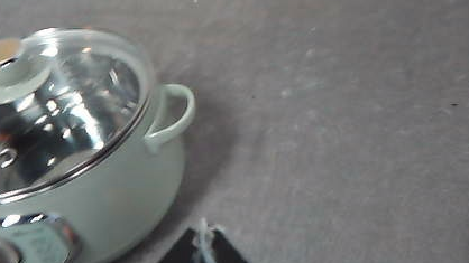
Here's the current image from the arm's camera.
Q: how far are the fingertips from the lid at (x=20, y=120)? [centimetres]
~42.8 centimetres
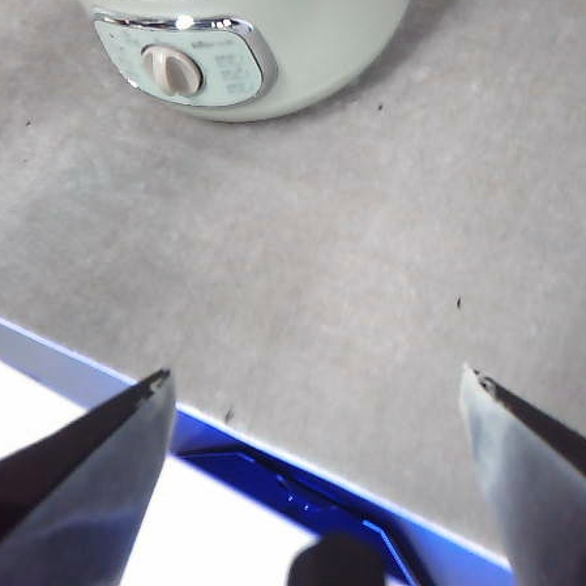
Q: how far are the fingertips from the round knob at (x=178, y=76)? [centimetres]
~29.1 centimetres
